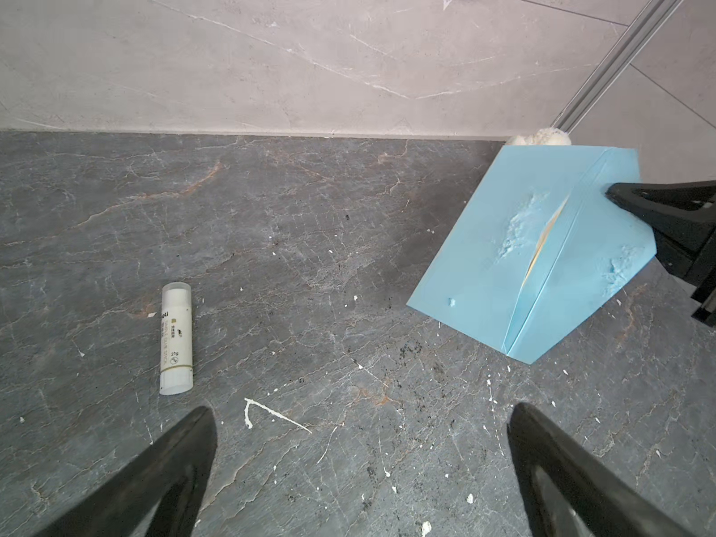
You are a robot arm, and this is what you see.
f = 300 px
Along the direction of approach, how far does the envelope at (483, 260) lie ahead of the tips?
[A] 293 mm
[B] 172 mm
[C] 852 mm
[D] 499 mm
B
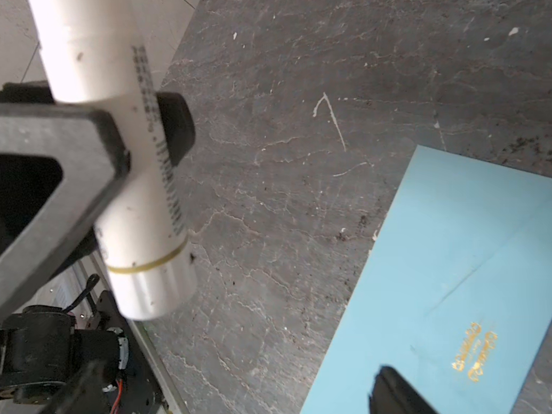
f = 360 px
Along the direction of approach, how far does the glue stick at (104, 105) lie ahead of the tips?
21 mm
